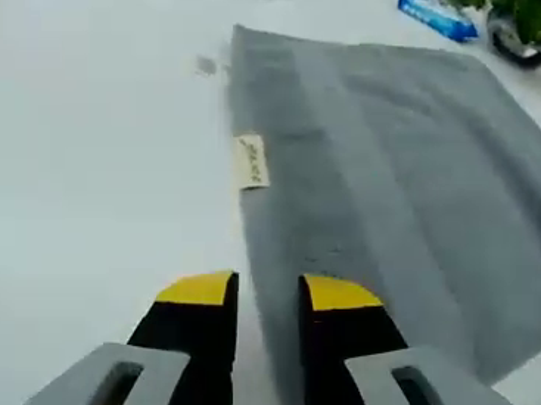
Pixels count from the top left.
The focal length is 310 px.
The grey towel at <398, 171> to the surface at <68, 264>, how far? 20.3 cm.
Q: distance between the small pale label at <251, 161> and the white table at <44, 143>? 13.7 cm.
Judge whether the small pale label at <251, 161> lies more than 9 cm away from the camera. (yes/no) Yes.
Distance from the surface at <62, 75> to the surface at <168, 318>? 23.5 cm.
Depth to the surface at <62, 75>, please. 20.6 cm.
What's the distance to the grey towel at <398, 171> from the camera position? 20.0 cm.
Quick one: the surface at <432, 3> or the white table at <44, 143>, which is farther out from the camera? The surface at <432, 3>.
